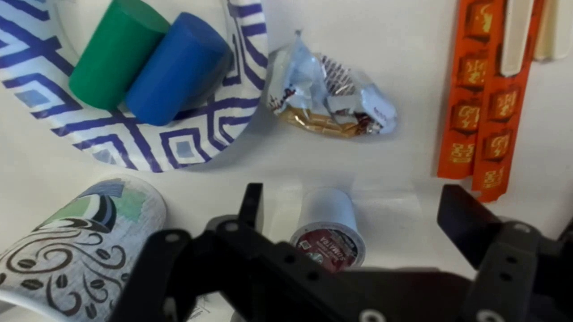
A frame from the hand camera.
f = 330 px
### Is the crumpled wrapper's center x pixel coordinate less than the green cylinder at (x=118, y=53)'s?
no

### Cutting a strip off one side of this photo to lose the green cylinder at (x=118, y=53) but keep the crumpled wrapper, which side should I cut, right or left?
left

### In the camera's view, should the gripper head left or right to get from the blue cylinder at (x=179, y=66) to the white pod?
right

